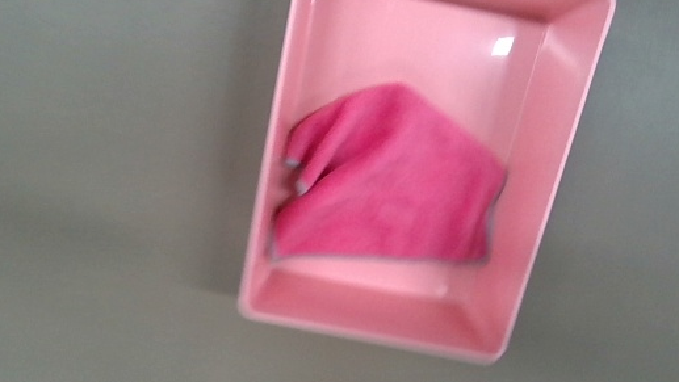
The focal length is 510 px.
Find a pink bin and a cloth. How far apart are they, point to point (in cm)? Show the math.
Pink bin: at (498, 41), depth ≈ 47.8 cm
Cloth: at (395, 183), depth ≈ 50.4 cm
Offset in the image plane ≈ 16.2 cm
Depth offset = 50.4 − 47.8 = 2.6 cm
Distance = √(offset in the image plane² + depth offset²) = √(16.2² + 2.6²) = 16.4 cm
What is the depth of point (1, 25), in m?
0.488
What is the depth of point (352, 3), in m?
0.474
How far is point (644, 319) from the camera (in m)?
0.543
